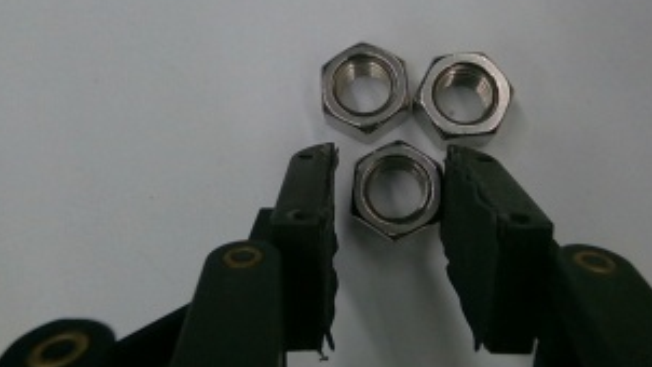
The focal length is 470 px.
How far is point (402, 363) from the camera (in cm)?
10.8
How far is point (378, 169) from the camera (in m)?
0.110
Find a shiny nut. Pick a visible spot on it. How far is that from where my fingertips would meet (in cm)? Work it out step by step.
Where the fingertips would meet: pixel (379, 182), depth ≈ 11.2 cm
Shiny nut: pixel (458, 70), depth ≈ 11.3 cm
Forward = object depth − fingertip depth = 11.3 − 11.2 = 0.1 cm
Right of the fingertips ≈ 1.9 cm
Down from the fingertips ≈ -2.7 cm
Total distance = √(forward² + right² + down²) = √(0.1² + 1.9² + (-2.7)²) = 3.3 cm
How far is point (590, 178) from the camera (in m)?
0.114
